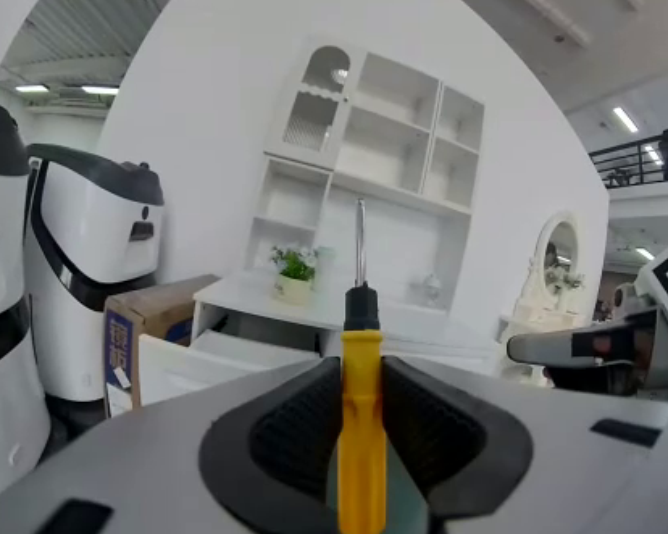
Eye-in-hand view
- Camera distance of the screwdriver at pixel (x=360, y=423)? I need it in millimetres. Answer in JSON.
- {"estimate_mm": 106}
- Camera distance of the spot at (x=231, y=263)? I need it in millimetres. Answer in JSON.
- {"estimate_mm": 1193}
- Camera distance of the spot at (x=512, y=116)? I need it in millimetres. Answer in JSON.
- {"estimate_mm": 1230}
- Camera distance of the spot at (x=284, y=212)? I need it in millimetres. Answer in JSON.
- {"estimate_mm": 1192}
